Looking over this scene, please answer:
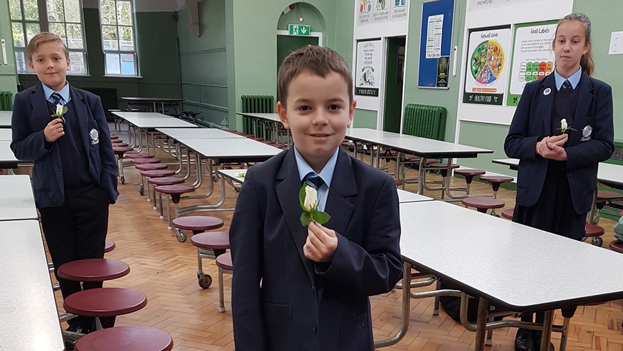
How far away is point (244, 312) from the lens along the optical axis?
1.09 meters

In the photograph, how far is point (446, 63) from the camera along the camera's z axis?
7.77 metres

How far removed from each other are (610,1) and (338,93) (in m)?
5.66

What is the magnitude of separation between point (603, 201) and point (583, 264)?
9.48 ft

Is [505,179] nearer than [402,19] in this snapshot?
Yes

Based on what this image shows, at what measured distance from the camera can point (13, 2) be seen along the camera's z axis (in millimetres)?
13945

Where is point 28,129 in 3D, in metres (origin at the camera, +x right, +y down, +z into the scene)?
(-1.35, -0.22, 2.32)

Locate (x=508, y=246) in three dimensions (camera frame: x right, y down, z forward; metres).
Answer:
(0.72, 0.26, 1.78)

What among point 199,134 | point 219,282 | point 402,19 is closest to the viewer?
point 219,282

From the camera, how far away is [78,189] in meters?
2.34

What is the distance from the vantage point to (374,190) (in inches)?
43.8

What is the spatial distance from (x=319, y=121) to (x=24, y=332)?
0.81 metres

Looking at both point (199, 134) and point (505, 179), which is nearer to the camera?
point (505, 179)

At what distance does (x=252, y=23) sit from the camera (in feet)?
34.7

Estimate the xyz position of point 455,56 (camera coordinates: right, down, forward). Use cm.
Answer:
(225, -186, 759)

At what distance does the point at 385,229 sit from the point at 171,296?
249 centimetres

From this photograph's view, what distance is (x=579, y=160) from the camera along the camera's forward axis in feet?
7.21

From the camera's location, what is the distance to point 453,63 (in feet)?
25.0

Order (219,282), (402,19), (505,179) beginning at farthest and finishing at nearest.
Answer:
(402,19), (505,179), (219,282)

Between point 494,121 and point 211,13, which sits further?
point 211,13

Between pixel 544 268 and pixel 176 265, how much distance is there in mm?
2937

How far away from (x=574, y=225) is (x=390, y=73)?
752 centimetres

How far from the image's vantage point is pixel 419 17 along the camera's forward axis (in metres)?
8.30
